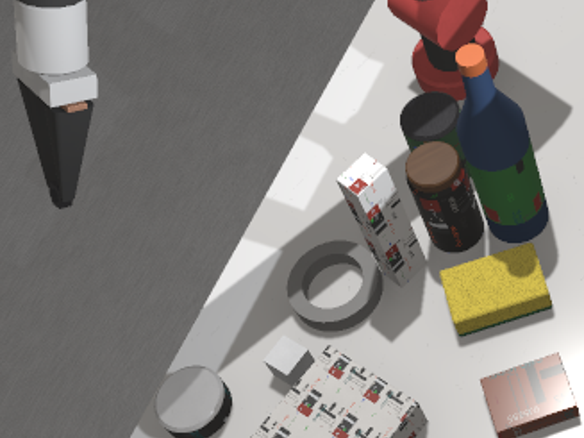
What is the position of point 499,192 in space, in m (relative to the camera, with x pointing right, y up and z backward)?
(0.232, 0.031, -1.429)

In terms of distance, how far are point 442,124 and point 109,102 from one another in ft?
4.977

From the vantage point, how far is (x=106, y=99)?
9.561ft

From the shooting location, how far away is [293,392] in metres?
1.439

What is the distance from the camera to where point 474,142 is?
1369 mm

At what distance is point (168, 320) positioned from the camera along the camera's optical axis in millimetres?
2530

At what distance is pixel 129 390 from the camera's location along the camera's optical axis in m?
2.468

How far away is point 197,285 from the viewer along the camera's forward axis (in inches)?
100.62

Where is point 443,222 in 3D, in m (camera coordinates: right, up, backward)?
(0.174, -0.004, -1.473)

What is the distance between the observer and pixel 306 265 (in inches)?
61.48

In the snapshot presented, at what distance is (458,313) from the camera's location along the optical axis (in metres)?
1.444

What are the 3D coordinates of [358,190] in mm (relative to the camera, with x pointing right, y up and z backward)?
(71, 31, -1379)

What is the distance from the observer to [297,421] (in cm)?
141.8
